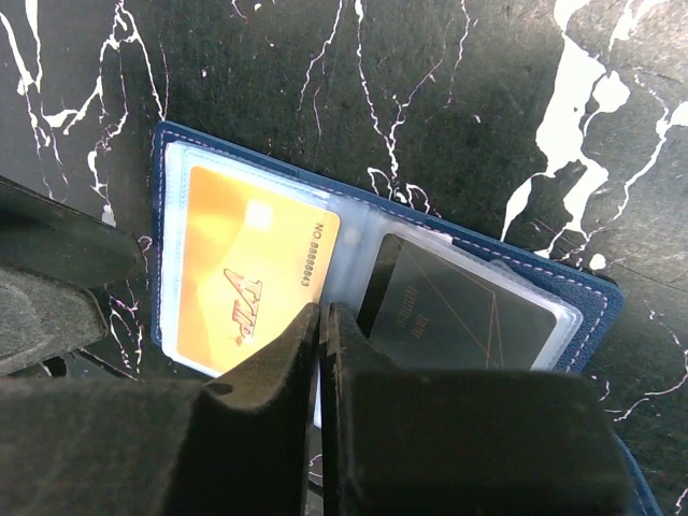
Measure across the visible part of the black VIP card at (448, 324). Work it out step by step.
True size ≈ 5.5 cm
Opposite edges: (368, 286), (531, 365)
Apparent size = √((531 - 368)² + (365 - 286)²) = 181 px
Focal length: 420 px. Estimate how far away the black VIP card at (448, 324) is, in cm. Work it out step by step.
Distance from the camera = focal length × true size / apparent size = 420 × 5.5 / 181 = 12.8 cm
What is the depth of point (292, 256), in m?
0.145
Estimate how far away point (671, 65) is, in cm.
9.4
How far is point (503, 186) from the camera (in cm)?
11.8
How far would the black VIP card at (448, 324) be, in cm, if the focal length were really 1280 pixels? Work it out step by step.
Distance from the camera = focal length × true size / apparent size = 1280 × 5.5 / 181 = 38.9 cm
